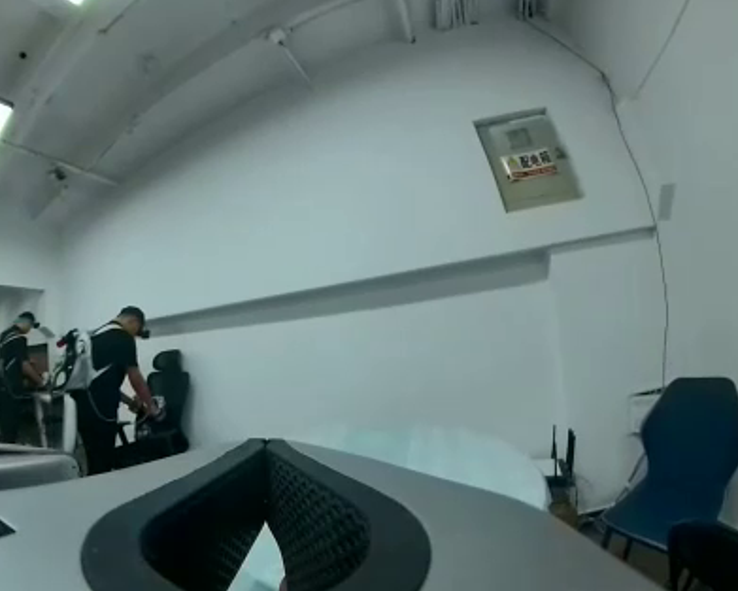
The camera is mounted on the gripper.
Is it the tablecloth near (459, 459) or the surface at (134, 110) that's closer to the camera?
Answer: the tablecloth near (459, 459)
distance from camera to the surface at (155, 180)?
Answer: 1.94 metres
From the tablecloth near (459, 459), how far is the surface at (521, 265)?
Answer: 1.08 metres
The surface at (404, 146) further away than the surface at (440, 437)?
Answer: yes
What distance separates the surface at (134, 110) from the surface at (440, 437)?
Answer: 2.91 metres
